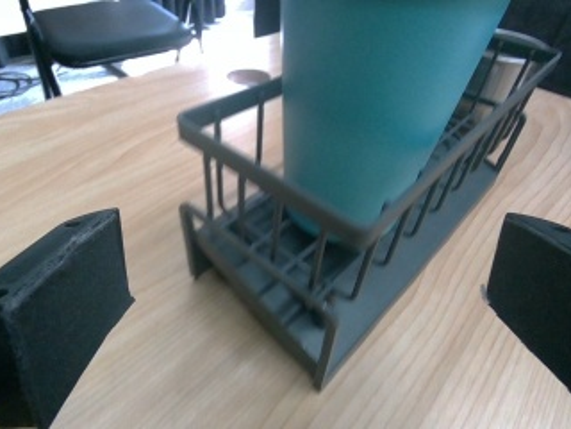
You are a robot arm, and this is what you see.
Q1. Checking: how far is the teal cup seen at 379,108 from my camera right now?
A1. Close to 0.131 m.

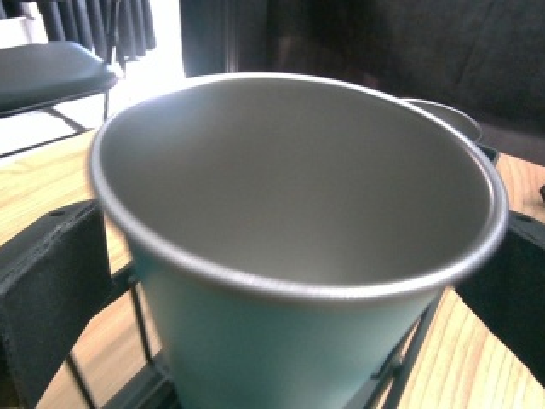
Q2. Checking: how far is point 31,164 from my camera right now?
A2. Close to 0.332 m.

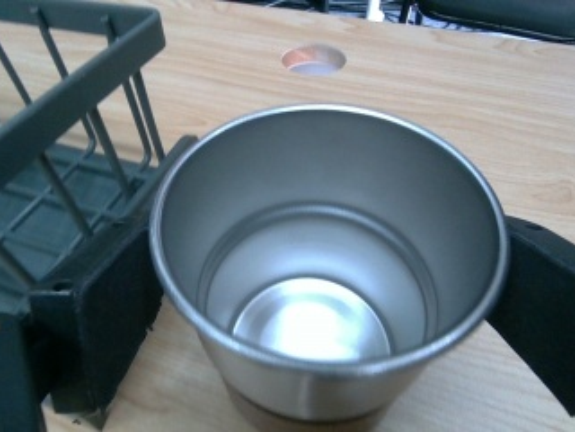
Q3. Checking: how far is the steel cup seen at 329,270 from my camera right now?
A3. Close to 0.136 m.

